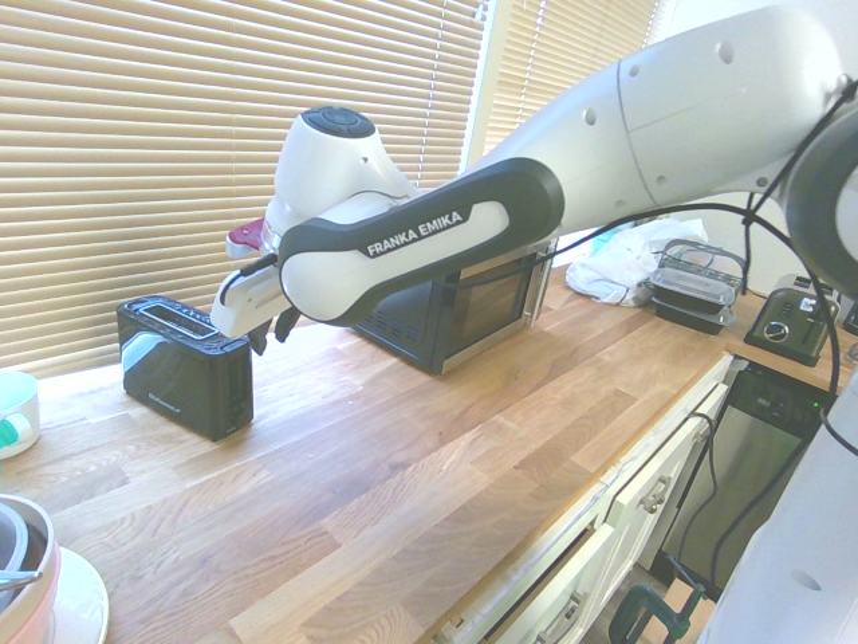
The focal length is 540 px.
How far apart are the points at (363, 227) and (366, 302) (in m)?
0.063
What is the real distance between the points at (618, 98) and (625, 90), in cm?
2.0
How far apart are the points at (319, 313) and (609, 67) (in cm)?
28.5
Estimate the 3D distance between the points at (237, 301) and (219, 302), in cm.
2.8
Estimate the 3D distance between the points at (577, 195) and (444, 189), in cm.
9.2
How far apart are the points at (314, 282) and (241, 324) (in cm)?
18.6
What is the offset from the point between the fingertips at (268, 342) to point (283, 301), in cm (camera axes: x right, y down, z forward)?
4.7, -5.3, -10.1
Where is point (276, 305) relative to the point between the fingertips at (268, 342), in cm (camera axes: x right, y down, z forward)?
4.1, -4.8, -10.8
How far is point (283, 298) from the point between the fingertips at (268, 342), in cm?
12.9
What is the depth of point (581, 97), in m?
0.361
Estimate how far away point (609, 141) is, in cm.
34.9
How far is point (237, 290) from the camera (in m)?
0.555
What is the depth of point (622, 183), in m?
0.358
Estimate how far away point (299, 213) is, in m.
0.528
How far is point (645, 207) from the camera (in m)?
0.376
